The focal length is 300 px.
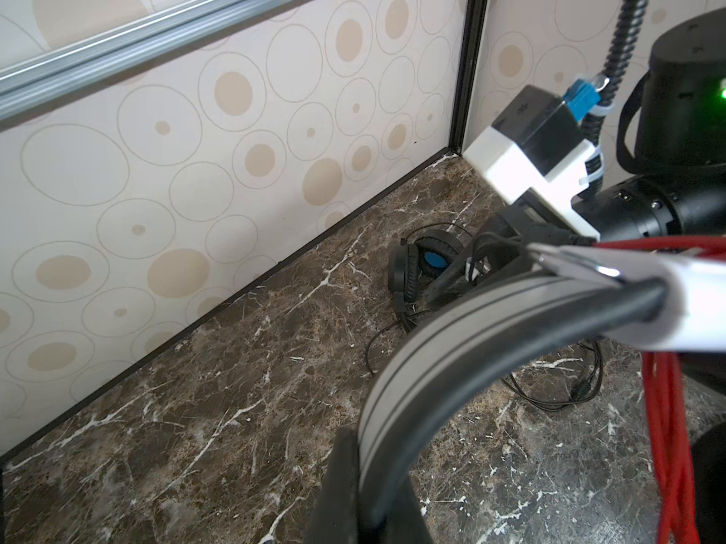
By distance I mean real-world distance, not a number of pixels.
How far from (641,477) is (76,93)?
2.783ft

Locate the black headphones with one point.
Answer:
(419, 269)

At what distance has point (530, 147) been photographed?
6.14 inches

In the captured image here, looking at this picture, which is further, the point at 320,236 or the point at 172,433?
the point at 320,236

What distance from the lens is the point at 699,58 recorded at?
0.14 metres

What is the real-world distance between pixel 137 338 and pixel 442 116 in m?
0.84

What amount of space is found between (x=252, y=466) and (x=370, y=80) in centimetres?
67.5

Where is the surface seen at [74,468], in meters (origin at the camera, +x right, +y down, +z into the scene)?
(-0.469, 0.299, 0.499)

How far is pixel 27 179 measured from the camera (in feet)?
1.22

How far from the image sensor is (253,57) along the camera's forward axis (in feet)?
1.49

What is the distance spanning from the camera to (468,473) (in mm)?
437

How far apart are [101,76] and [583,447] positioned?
2.481 ft

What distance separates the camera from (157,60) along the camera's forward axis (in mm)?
386

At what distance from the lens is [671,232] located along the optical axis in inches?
7.55

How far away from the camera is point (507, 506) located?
1.349ft

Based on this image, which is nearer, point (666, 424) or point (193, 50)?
point (666, 424)

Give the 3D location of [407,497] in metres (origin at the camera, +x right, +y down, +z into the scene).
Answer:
(0.010, 0.046, 0.066)

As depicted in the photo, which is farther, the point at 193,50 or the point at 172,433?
the point at 172,433
